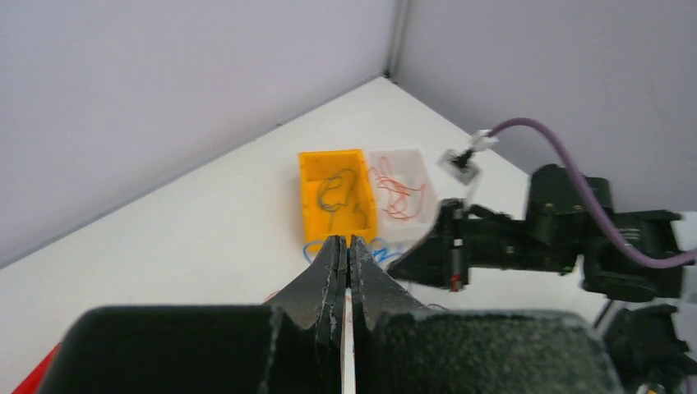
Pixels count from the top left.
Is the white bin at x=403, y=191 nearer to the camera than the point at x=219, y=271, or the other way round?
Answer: That's the point at x=219, y=271.
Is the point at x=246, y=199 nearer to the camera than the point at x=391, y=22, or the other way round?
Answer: That's the point at x=246, y=199.
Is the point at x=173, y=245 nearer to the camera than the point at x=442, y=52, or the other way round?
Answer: That's the point at x=173, y=245.
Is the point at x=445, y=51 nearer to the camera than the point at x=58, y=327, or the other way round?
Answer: That's the point at x=58, y=327.
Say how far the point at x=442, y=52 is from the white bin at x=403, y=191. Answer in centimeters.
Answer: approx 38.2 cm
